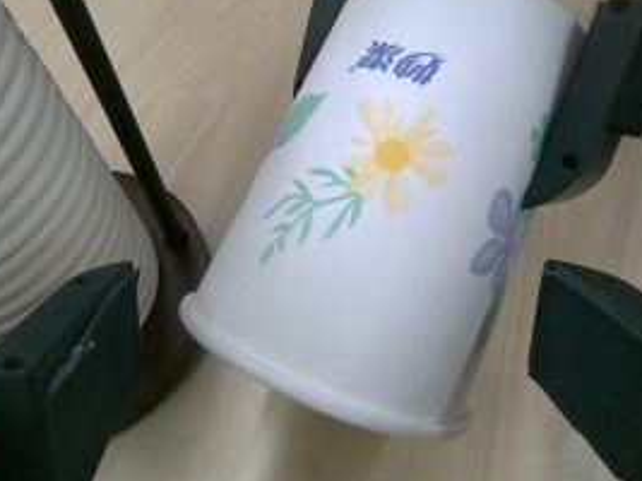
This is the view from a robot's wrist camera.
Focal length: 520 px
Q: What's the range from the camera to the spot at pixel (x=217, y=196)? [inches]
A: It's 8.2 inches away.
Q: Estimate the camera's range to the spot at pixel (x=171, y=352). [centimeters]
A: The spot at pixel (x=171, y=352) sits about 15.8 centimeters away.
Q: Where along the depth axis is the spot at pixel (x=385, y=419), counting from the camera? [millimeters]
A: Looks like 87 millimeters.
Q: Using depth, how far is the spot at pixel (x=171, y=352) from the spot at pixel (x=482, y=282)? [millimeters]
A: I get 101 millimeters.
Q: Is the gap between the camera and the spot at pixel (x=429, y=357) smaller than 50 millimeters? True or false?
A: False
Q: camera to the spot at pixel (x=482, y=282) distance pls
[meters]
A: It's 0.097 meters away.
